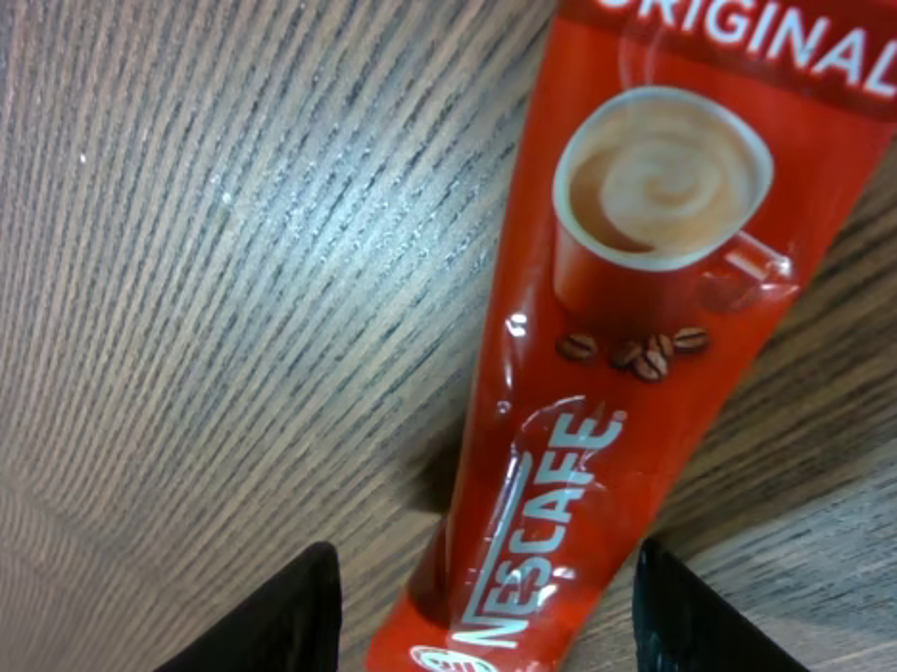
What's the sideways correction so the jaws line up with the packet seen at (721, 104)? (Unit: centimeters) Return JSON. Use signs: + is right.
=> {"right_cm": 1.9}
